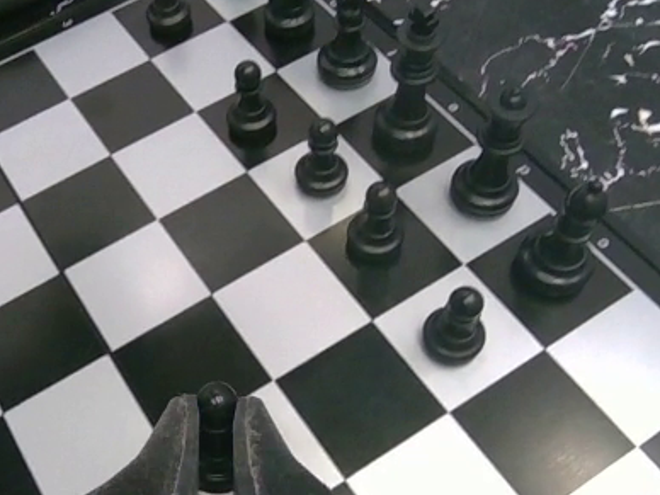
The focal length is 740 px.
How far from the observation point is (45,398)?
0.603 ft

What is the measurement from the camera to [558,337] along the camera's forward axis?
0.199m

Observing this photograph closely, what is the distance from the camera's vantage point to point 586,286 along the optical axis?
20.9cm

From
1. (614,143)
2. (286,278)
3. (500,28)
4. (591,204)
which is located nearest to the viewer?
(591,204)

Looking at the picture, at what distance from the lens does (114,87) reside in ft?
0.817

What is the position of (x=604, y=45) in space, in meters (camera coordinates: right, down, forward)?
(0.097, -0.072, 0.288)

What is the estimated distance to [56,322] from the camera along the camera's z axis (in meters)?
0.197

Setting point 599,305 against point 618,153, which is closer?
point 599,305

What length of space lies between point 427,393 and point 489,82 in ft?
0.434

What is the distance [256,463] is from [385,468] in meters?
0.083

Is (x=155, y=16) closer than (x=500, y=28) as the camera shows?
Yes

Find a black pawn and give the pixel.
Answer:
(215, 436)

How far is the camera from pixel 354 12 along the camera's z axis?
233 mm

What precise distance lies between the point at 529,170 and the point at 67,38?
16.6cm

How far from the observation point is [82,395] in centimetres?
18.5

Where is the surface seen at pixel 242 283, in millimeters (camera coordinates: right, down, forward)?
(-25, 10, 206)

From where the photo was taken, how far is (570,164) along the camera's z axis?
256 mm
